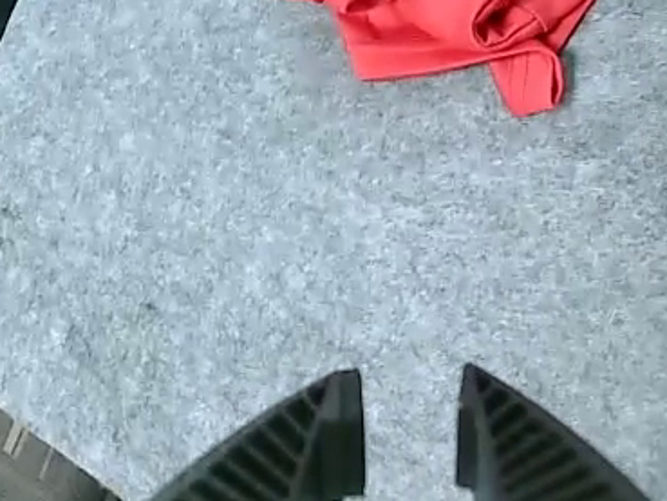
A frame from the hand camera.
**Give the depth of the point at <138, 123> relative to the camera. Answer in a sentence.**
Along the camera's viewing axis, the point at <138, 123> is 39 cm out.

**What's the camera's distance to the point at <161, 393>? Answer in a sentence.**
The point at <161, 393> is at a depth of 36 cm.

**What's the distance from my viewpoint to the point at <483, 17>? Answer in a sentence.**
The estimated depth of the point at <483, 17> from the camera is 28 cm.

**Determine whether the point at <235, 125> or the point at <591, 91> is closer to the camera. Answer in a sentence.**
Between the point at <591, 91> and the point at <235, 125>, the nearer to the camera turns out to be the point at <591, 91>.

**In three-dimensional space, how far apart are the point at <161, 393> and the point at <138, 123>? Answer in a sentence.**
The actual distance between the point at <161, 393> and the point at <138, 123> is close to 13 cm.

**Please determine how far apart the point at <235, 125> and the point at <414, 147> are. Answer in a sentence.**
In the real scene, the point at <235, 125> and the point at <414, 147> are separated by 9 cm, point to point.

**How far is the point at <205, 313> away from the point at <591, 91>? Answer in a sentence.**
Going straight from the point at <205, 313> to the point at <591, 91> covers 18 cm.

